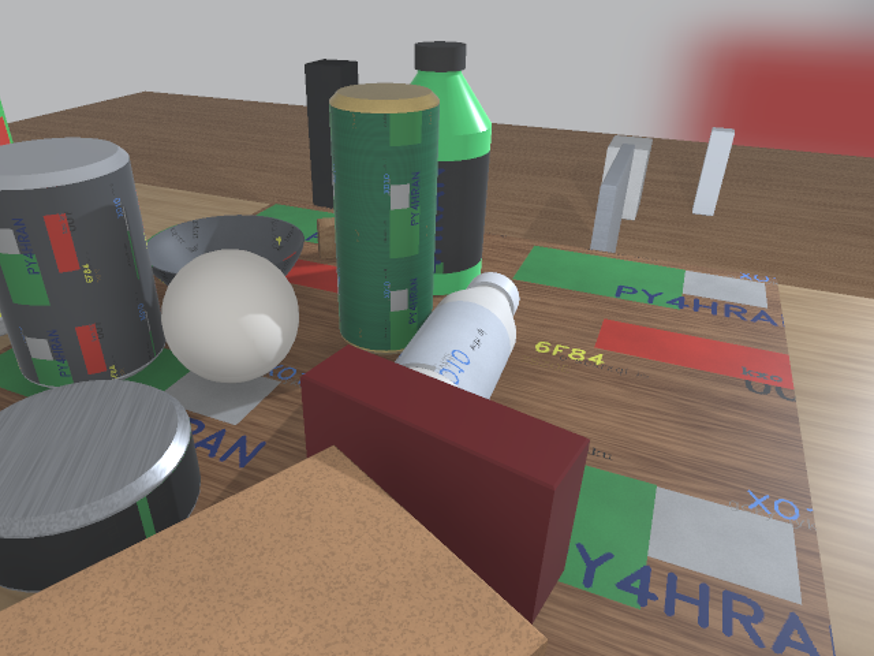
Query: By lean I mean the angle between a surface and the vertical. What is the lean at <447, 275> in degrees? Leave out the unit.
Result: 1
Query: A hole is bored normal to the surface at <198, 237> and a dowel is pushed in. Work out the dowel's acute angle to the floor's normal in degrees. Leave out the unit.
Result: 59
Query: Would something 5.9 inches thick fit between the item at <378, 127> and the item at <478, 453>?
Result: no
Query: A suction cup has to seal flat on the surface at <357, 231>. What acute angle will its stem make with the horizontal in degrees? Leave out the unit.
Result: 0
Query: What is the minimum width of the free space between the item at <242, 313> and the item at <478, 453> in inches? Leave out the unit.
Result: 2.4
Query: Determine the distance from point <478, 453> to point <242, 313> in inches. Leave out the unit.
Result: 5.6
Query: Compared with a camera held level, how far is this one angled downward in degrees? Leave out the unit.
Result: 30
